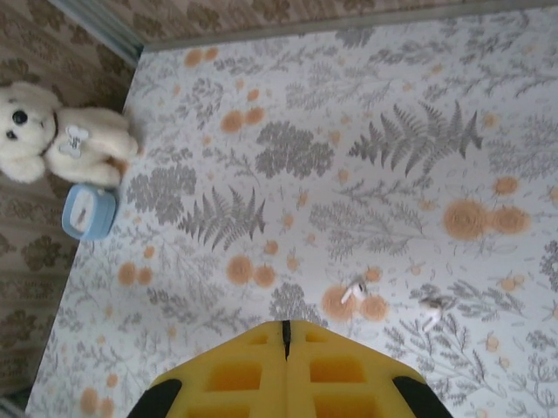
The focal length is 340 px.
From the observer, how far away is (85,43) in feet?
2.18

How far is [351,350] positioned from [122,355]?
1.836ft

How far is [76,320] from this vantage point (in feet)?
1.92

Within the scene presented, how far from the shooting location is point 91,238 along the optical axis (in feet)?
1.91

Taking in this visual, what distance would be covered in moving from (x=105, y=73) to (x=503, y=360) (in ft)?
2.71

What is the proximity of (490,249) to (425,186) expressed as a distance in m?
0.10

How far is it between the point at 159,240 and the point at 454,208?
43.3 cm

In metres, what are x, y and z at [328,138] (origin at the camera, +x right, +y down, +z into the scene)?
(0.065, -0.097, 0.473)

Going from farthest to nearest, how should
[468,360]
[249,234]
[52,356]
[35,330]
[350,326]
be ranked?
[35,330]
[52,356]
[249,234]
[350,326]
[468,360]

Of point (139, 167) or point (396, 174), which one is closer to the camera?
point (396, 174)

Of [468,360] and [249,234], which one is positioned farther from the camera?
[249,234]

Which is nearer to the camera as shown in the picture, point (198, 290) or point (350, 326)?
point (350, 326)

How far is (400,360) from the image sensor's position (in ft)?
1.21

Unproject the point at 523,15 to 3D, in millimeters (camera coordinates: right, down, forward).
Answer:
(292, -234, 407)

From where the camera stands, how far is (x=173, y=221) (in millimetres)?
551

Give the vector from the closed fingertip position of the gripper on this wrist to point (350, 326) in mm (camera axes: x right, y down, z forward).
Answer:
(79, 103, 306)

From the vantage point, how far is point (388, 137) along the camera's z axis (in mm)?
438

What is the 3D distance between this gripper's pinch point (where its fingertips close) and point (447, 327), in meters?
0.33

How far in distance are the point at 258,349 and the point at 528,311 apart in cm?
36.7

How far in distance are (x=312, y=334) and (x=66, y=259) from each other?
753 mm

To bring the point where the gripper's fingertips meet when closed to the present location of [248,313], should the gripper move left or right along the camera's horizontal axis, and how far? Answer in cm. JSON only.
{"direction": "left", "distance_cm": 4.6}

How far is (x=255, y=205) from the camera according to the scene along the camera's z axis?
494 mm

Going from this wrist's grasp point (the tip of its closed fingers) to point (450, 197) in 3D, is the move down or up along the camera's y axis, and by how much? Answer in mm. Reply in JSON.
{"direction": "up", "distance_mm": 49}

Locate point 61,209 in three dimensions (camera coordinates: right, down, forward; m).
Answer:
(-0.434, 0.001, 0.665)

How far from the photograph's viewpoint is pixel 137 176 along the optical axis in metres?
0.61

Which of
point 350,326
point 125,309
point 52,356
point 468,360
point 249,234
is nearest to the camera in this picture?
point 468,360

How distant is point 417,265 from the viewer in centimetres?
38.7
